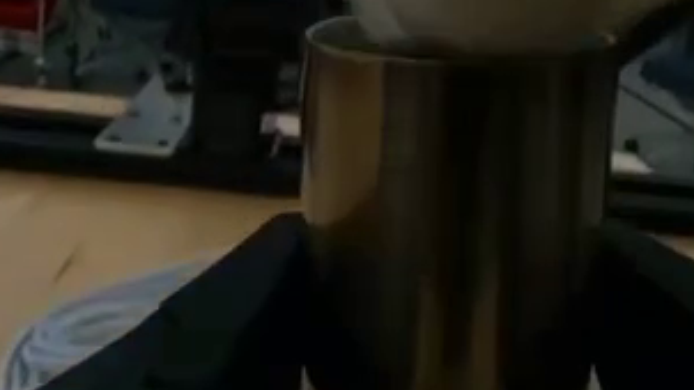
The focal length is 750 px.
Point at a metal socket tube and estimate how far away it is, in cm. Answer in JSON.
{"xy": [453, 141], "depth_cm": 7.7}
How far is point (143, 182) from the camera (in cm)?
47.4
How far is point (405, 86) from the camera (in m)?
0.077
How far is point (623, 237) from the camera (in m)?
0.096
